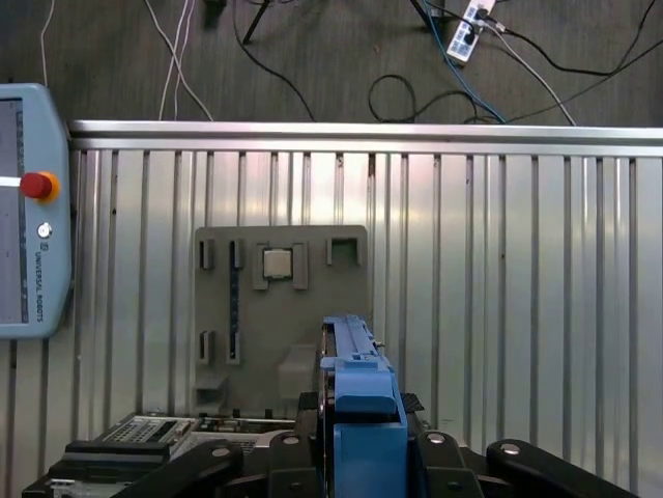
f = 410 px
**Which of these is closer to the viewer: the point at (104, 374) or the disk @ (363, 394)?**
The disk @ (363, 394).

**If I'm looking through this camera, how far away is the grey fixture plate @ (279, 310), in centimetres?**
Approx. 49.0 cm.

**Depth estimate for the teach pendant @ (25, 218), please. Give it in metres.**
Approx. 0.470 m.

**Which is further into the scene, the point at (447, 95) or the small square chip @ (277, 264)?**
The point at (447, 95).

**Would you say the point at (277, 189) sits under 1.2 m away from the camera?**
Yes.

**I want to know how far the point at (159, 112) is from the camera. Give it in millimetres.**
Approx. 1368 mm.

